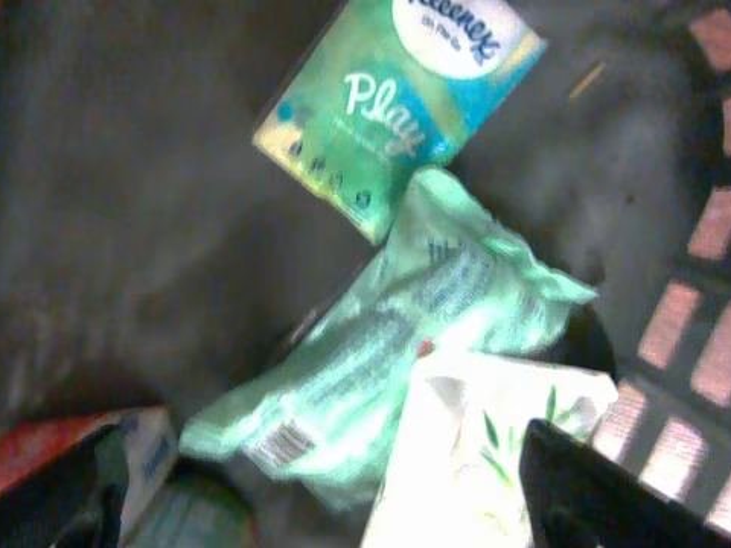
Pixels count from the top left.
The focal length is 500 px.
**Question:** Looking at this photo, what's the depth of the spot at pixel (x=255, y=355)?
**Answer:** About 19.0 centimetres

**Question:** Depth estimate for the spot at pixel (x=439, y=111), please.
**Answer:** About 15.6 centimetres

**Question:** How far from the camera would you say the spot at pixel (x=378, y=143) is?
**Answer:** About 15.9 centimetres

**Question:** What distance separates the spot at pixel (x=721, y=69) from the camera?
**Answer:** About 14.9 centimetres

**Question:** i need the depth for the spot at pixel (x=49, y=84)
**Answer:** About 16.6 centimetres

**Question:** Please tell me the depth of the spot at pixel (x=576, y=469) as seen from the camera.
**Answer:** About 7.8 centimetres

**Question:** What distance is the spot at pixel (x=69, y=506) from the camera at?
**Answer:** About 7.1 centimetres

